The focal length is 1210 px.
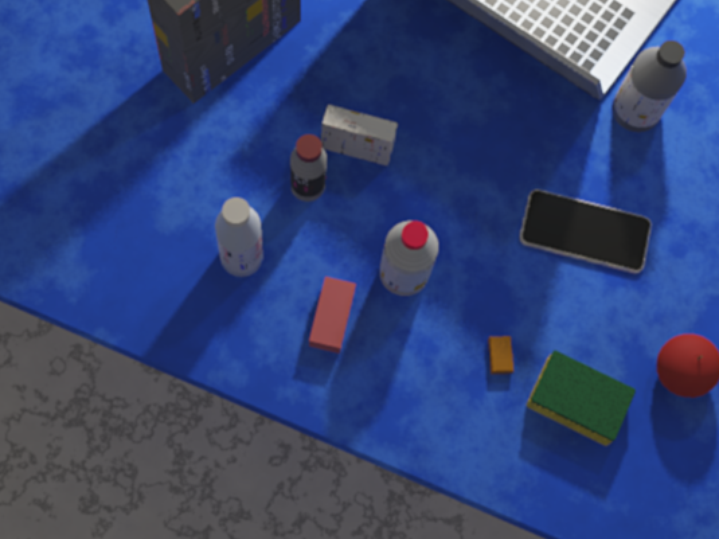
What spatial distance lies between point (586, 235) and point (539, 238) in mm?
58

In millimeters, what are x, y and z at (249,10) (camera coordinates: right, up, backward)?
(-131, 309, -1434)

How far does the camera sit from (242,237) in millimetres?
1343

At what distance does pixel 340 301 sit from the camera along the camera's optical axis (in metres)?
1.427

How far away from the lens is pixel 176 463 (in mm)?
2297

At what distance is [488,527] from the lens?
7.517 feet

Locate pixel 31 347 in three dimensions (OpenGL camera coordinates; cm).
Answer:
(-64.3, -15.3, -235.1)

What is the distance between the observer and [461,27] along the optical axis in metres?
1.579

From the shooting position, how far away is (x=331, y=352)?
143.3 cm

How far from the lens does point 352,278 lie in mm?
1464

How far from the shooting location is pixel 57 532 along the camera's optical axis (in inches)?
88.34

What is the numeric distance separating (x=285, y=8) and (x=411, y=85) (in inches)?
7.42

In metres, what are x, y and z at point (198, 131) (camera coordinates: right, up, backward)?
(-0.203, 0.174, -1.514)

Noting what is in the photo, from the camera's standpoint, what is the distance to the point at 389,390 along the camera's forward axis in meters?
1.423

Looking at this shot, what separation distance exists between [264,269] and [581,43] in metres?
0.508
